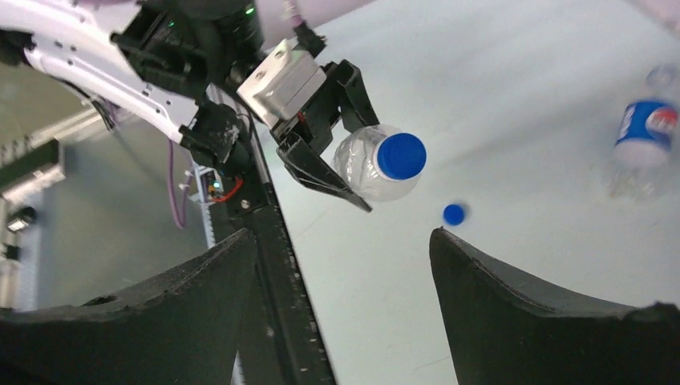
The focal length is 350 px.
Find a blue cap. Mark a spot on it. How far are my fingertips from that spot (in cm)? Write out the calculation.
Where the fingertips would meet: at (341, 234), depth ≈ 14.9 cm
Blue cap: at (402, 154), depth ≈ 21.7 cm
Ahead = object depth - fingertip depth = 21.7 - 14.9 = 6.8 cm
Right of the fingertips ≈ 3.8 cm
Down from the fingertips ≈ -4.2 cm
Straight-line distance = sqrt(ahead^2 + right^2 + down^2) = sqrt(6.8^2 + 3.8^2 + (-4.2)^2) = 8.8 cm
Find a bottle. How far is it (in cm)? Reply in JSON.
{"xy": [643, 147], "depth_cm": 44.3}
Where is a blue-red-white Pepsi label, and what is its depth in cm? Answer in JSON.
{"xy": [650, 116], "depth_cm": 45.7}
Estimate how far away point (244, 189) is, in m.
0.602
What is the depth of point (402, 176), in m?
0.219
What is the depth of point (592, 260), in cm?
44.8
